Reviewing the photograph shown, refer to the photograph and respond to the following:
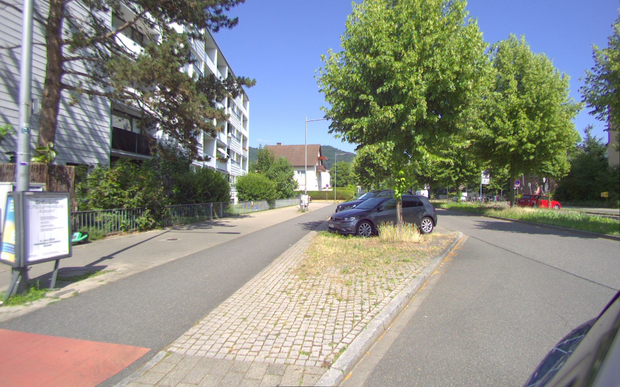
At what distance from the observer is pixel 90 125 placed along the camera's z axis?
15562 mm

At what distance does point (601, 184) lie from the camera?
33595 mm

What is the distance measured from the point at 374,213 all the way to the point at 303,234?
2551mm

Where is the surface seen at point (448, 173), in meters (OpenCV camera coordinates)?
(12.71, -1.43, 28.67)

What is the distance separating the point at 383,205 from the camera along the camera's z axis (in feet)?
36.8

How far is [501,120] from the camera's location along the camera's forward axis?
17.0 metres

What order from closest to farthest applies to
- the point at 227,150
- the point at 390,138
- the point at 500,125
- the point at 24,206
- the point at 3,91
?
the point at 24,206, the point at 390,138, the point at 3,91, the point at 500,125, the point at 227,150

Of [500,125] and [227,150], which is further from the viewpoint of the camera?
[227,150]

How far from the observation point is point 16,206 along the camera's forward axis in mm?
4023

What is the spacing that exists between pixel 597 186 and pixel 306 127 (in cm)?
3238

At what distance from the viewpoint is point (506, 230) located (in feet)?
39.9

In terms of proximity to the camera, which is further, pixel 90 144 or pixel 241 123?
pixel 241 123

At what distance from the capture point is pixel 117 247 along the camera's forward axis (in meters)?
7.63

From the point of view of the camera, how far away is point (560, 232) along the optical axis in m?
11.2

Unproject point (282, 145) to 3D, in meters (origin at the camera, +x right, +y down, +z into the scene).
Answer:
(-5.25, -9.40, 70.86)

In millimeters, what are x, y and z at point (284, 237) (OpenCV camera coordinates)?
(-690, 1469, 10229)

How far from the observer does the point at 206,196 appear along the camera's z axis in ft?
55.9

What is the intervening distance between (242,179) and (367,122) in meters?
17.9

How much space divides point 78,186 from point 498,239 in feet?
43.0

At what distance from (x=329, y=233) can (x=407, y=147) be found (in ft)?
13.2

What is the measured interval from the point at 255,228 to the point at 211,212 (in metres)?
4.28

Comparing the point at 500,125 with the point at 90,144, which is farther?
the point at 500,125

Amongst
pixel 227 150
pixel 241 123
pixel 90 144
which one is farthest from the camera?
pixel 241 123
